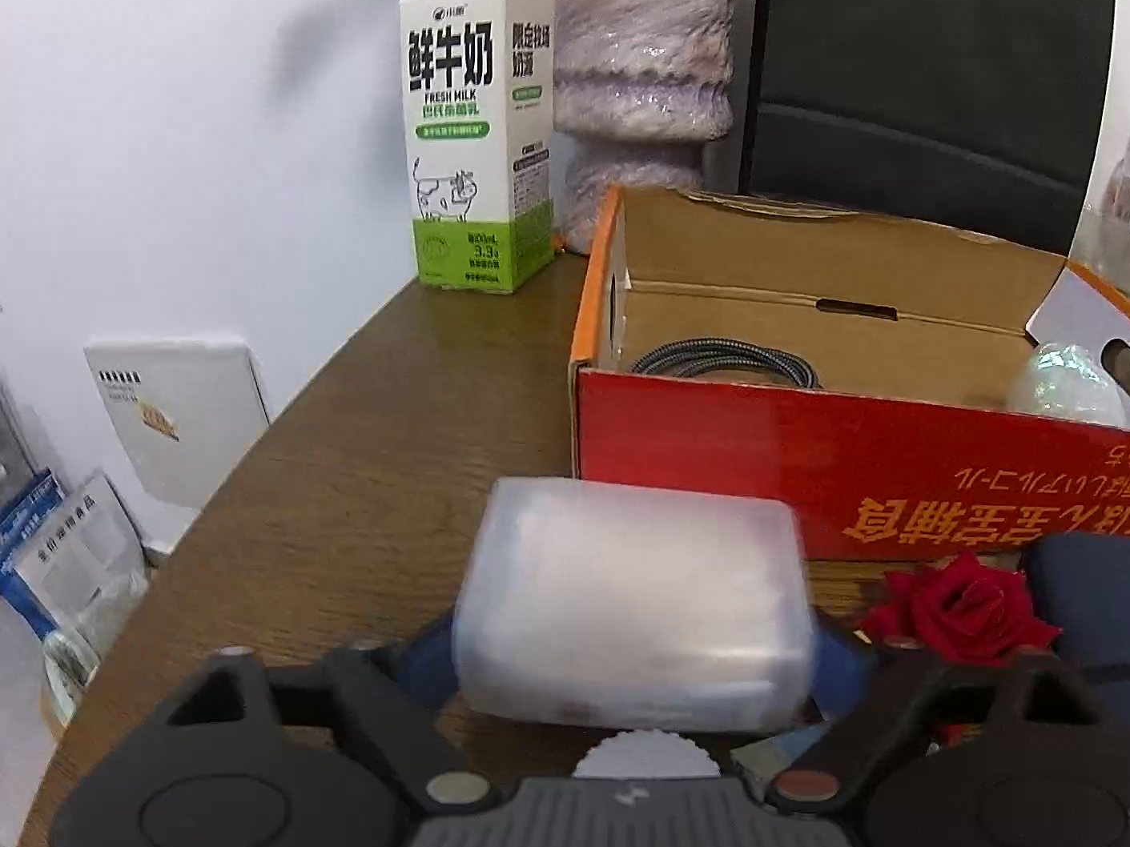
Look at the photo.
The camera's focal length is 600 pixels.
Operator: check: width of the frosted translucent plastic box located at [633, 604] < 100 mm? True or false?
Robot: true
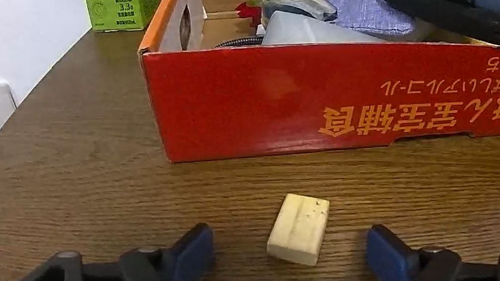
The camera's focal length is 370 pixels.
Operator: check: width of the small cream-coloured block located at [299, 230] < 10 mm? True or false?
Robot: false
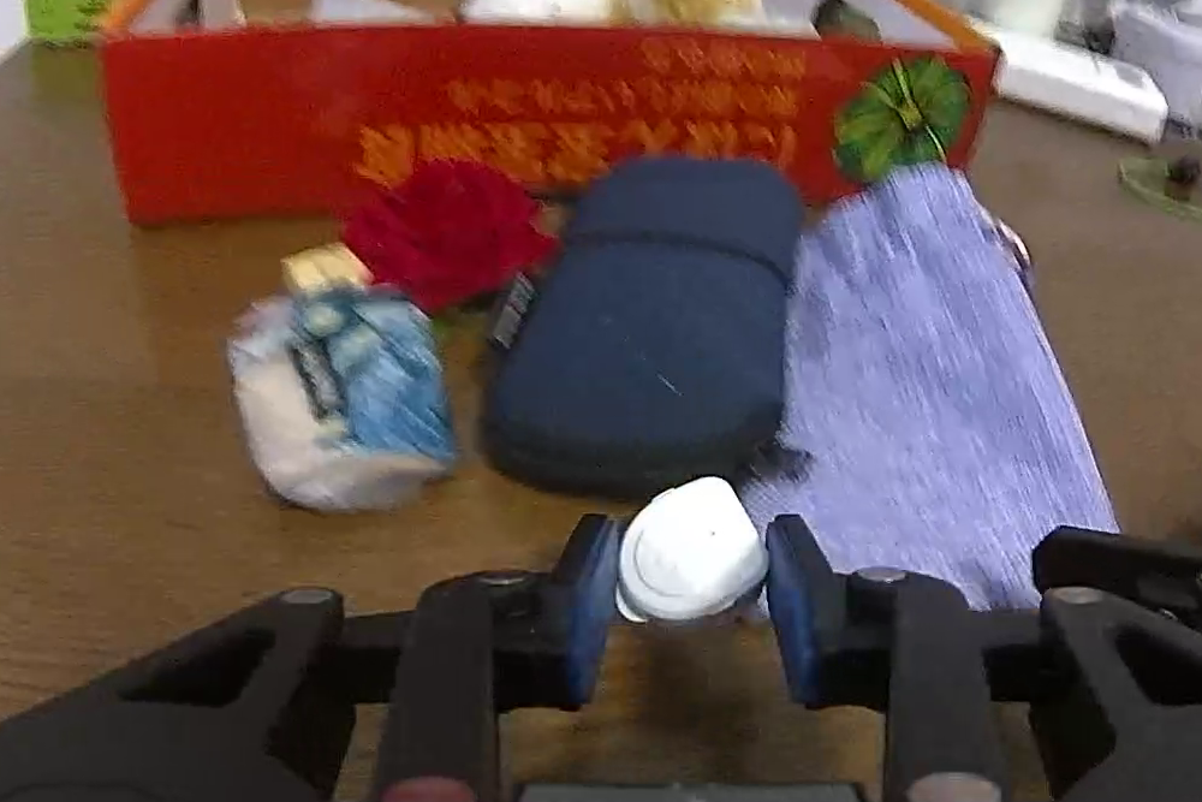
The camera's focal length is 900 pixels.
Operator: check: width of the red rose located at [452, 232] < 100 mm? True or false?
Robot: true
